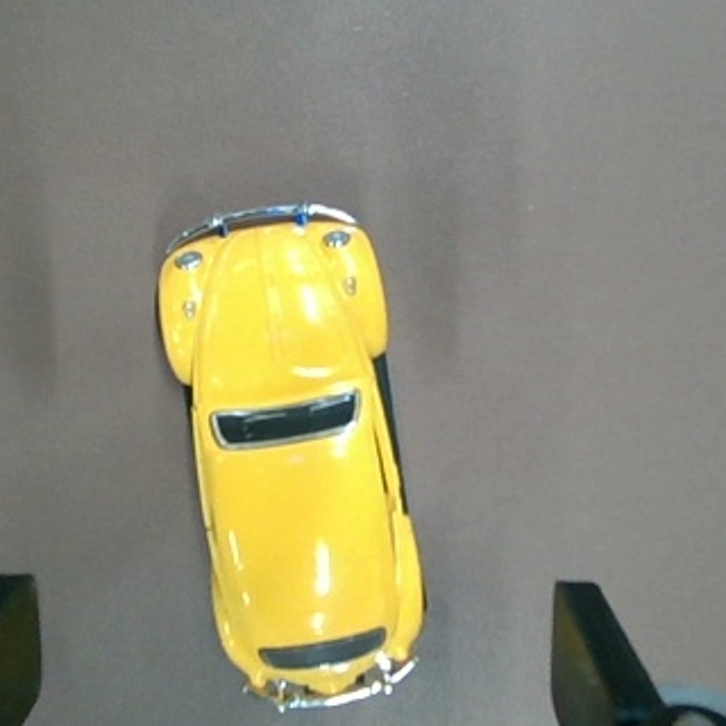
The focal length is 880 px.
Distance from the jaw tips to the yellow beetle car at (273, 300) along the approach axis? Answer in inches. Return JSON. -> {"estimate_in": 0.7}
